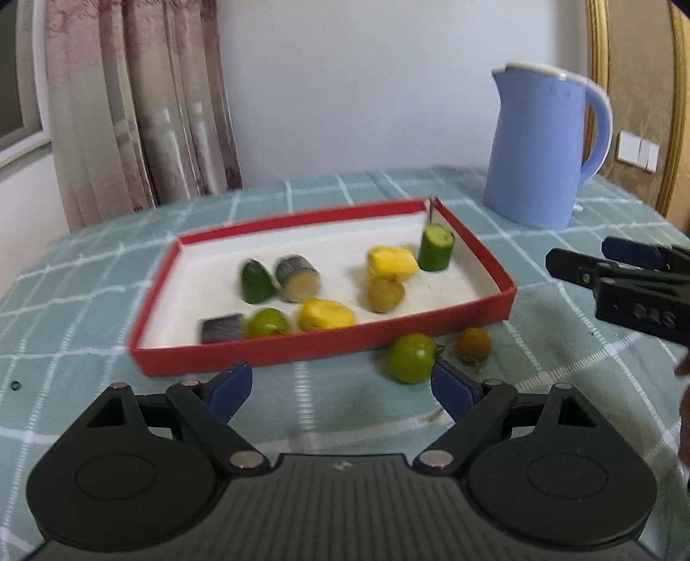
Moving the upright green cylinder near (x=437, y=247) and the green tomato-like fruit near (x=412, y=357) only sideways so that one eclipses the other as seen from the camera, which gets eclipsed, the green tomato-like fruit near (x=412, y=357) or the upright green cylinder near (x=437, y=247)? Format: JSON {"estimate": "the upright green cylinder"}
In a depth visualization where nearer surfaces are drawn brighter, which would appear darker, the upright green cylinder near (x=437, y=247) or the green tomato-like fruit near (x=412, y=357)? Format: JSON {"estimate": "the upright green cylinder"}
If the photo is rotated 90 degrees clockwise, which ends up farther left: the brown-orange fruit near (x=473, y=344) or the upright green cylinder near (x=437, y=247)? Format: JSON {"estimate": "the brown-orange fruit"}
Scanning this photo from bottom to top, which of the upright green cylinder near (x=437, y=247) or the brown-orange fruit near (x=473, y=344) do you reach last? Format: JSON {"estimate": "the upright green cylinder"}
